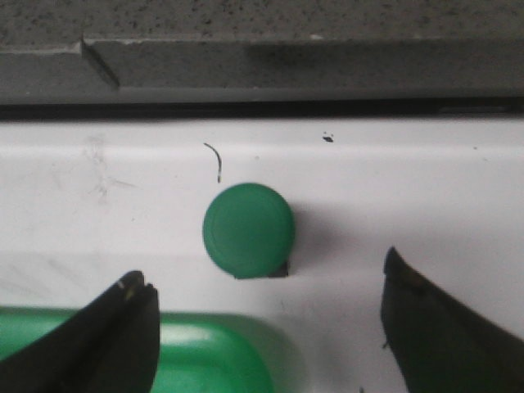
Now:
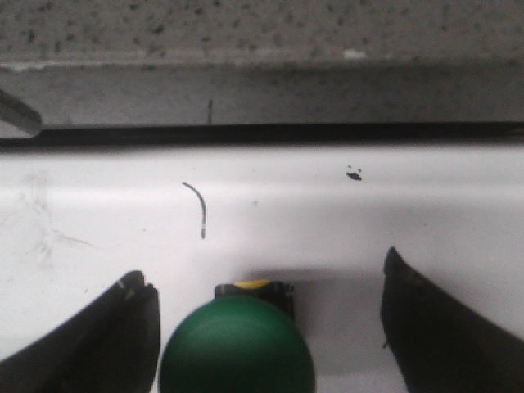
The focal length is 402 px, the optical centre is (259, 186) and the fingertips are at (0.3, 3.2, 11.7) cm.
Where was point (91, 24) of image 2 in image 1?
[170, 18]
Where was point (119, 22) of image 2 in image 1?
[186, 17]
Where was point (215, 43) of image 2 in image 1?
[240, 30]
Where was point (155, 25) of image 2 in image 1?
[206, 19]
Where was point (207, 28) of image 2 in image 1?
[236, 21]
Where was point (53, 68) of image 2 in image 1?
[147, 42]
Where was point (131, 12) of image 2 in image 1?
[193, 12]
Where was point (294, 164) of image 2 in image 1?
[285, 130]
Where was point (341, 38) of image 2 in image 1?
[309, 28]
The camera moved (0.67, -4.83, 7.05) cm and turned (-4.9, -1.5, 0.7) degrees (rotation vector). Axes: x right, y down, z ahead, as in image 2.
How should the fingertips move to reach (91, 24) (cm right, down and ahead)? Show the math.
In image 1: (170, 18)
Lens distortion: small
Corrected for the turn = (170, 18) rotated by (4.9, 1.5, -0.7) degrees = (175, -22)
Disparity in x = 175 − 91 = 84 px
Pixels from centre = 175 − 259 = -84 px
Depth = (focal length × move right − pixels from centre × move ahead) ÷ disparity = (402 × 0.67 − (-84) × 7.05) ÷ 84 = (269.34 − (-592.2)) ÷ 84 = 861.54 ÷ 84 = 10.3 cm
Right of the camera = (x − centre x) × depth ÷ focal length = (91 − 259) × 10.3 ÷ 402 = -4.3 cm
Down from the camera = (y − centre y) × depth ÷ focal length = (24 − 186) × 10.3 ÷ 402 = -4.2 cm
From the fingertips = (right, down, depth) − fingertips = (-4.3, -4.2, 10.3) − (0.3, 3.2, 11.7) = (-4.6, -7.4, -1.4) cm
Would the fingertips close on that exact spot? no
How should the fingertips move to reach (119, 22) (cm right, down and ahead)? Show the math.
In image 1: (186, 17)
Lens distortion: small
Corrected for the turn = (186, 17) rotated by (4.9, 1.5, -0.7) degrees = (192, -23)
Disparity in x = 192 − 119 = 73 px
Pixels from centre = 192 − 259 = -67 px
Depth = (focal length × move right − pixels from centre × move ahead) ÷ disparity = (402 × 0.67 − (-67) × 7.05) ÷ 73 = (269.34 − (-472.35)) ÷ 73 = 741.69 ÷ 73 = 10.2 cm
Right of the camera = (x − centre x) × depth ÷ focal length = (119 − 259) × 10.2 ÷ 402 = -3.6 cm
Down from the camera = (y − centre y) × depth ÷ focal length = (22 − 186) × 10.2 ÷ 402 = -4.2 cm
From the fingertips = (right, down, depth) − fingertips = (-3.6, -4.2, 10.2) − (0.3, 3.2, 11.7) = (-3.9, -7.4, -1.5) cm
Would the fingertips close on that exact spot? no
